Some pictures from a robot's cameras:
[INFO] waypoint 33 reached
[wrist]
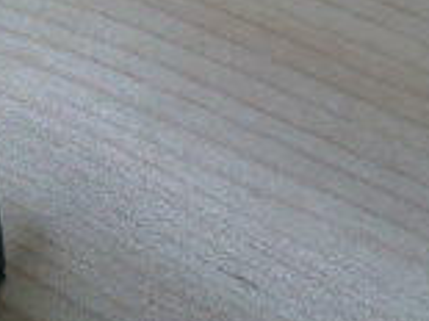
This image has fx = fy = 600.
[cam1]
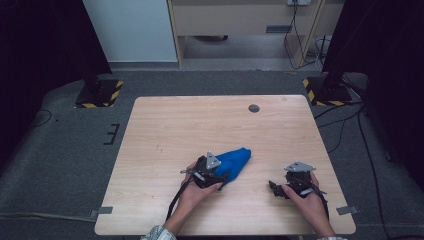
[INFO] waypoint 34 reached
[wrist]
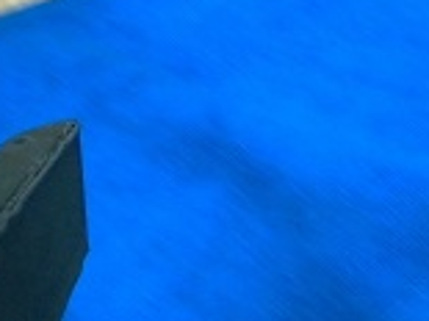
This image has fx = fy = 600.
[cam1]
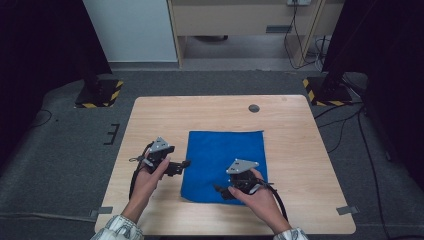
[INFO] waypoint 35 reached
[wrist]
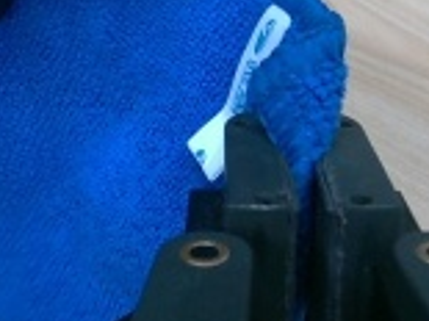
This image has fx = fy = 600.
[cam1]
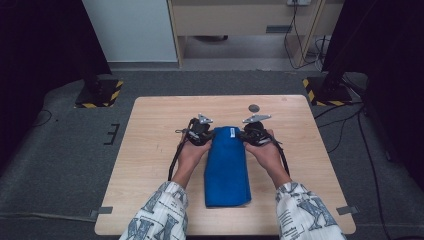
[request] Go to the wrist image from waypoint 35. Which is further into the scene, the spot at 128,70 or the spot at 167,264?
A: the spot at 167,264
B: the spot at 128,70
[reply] B: the spot at 128,70
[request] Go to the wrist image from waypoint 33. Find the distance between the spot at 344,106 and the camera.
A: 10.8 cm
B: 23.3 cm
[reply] A: 10.8 cm
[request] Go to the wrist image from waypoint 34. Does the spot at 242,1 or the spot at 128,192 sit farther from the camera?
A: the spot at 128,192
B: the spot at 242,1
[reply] B: the spot at 242,1
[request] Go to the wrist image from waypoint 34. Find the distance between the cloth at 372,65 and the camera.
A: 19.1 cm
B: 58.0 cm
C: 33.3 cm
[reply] A: 19.1 cm
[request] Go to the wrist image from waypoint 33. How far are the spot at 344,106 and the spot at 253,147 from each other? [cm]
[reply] 1.9 cm
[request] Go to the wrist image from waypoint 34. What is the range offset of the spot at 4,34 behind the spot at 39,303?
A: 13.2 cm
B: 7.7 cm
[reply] A: 13.2 cm
